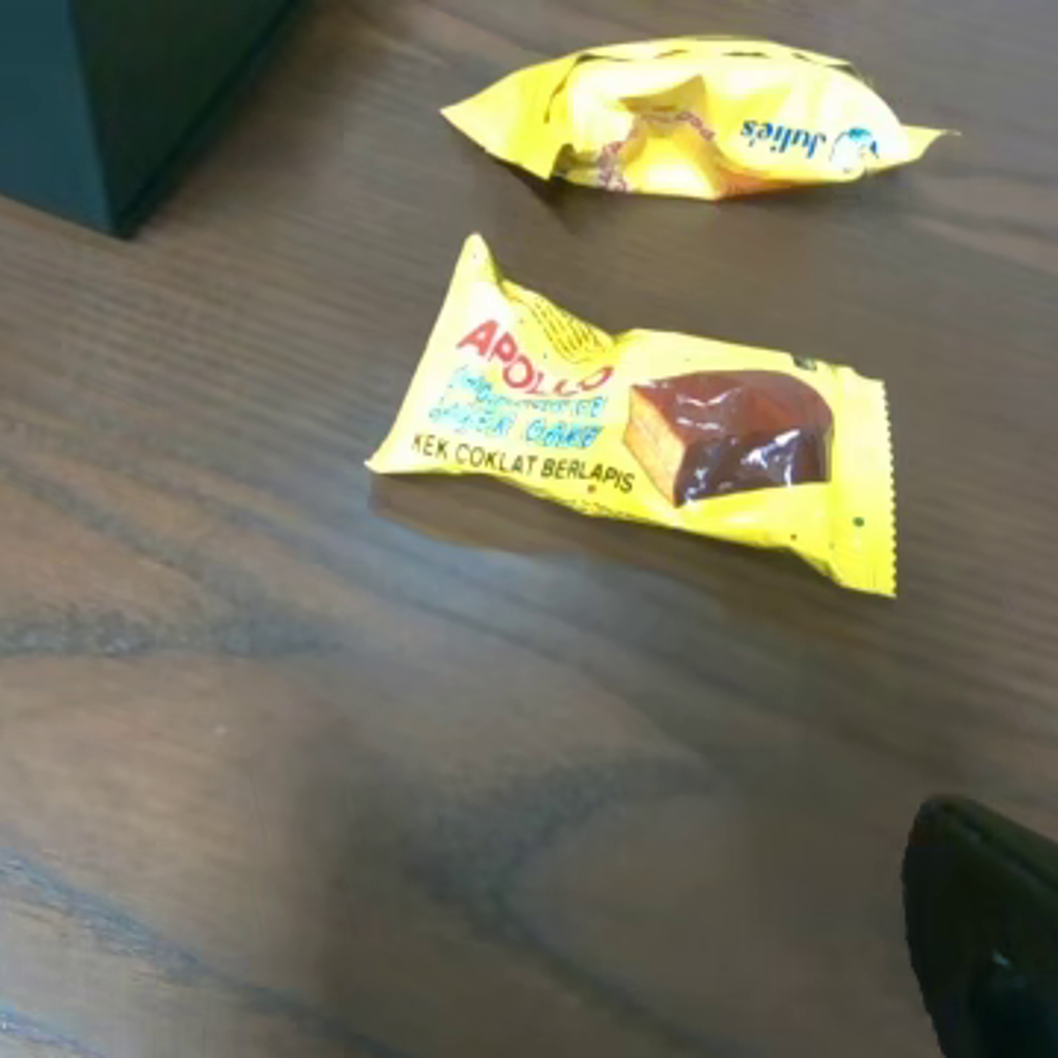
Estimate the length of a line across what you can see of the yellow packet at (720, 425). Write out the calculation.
True size ≈ 10.2 cm
Endpoints: (425, 354), (891, 467)
Apparent size = sqrt((891 - 425)^2 + (467 - 354)^2) = 480 px
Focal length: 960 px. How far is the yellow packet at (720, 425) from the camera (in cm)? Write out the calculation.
Depth = focal length * true size / apparent size = 960 * 10.2 / 480 = 20.4 cm
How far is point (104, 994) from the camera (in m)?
0.16
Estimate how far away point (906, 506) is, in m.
0.22
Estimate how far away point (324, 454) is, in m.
0.21
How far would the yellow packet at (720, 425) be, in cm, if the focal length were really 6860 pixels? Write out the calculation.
Depth = focal length * true size / apparent size = 6860 * 10.2 / 480 = 145.8 cm
